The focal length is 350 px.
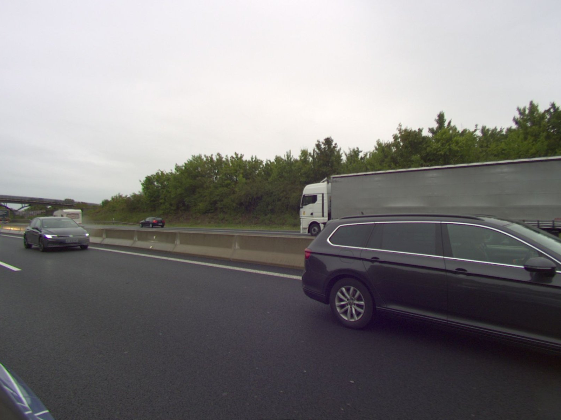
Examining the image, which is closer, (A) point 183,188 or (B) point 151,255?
(B) point 151,255

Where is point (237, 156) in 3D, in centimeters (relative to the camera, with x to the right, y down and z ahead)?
(-634, -772, 5209)

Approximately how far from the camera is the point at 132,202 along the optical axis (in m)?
71.4

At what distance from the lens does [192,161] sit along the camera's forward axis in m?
57.9

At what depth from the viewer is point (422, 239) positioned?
494cm

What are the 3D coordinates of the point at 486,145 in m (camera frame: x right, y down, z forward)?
(22.38, -6.90, 37.45)

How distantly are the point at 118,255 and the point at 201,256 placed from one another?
390 cm

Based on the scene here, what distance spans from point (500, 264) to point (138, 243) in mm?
15074

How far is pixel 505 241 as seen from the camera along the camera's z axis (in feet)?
15.3

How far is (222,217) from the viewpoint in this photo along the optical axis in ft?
162

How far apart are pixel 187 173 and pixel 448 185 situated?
4694cm

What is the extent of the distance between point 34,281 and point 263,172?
42410mm

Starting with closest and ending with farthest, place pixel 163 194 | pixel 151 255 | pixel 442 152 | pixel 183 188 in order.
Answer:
pixel 151 255 < pixel 442 152 < pixel 183 188 < pixel 163 194

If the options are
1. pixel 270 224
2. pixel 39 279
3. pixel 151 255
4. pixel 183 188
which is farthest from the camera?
pixel 183 188

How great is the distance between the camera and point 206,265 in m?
10.3

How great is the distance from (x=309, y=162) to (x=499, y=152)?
20.8 m

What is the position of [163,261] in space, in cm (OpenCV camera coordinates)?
(-383, 164, 1160)

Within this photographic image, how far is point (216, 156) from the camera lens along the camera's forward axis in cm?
5597

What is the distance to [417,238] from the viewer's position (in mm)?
4992

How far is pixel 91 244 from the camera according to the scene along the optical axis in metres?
18.7

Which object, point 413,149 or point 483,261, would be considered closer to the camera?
point 483,261

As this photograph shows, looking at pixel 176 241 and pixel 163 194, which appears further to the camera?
pixel 163 194

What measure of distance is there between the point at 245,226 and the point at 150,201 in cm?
2838
